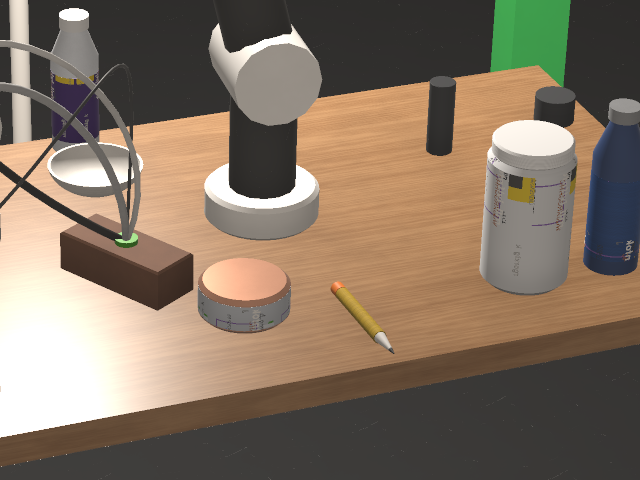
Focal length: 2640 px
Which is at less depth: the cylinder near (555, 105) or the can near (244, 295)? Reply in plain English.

The can is closest.

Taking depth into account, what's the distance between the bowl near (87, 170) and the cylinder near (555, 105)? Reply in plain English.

I get 50 cm.

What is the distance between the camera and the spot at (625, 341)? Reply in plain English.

244 cm or so.

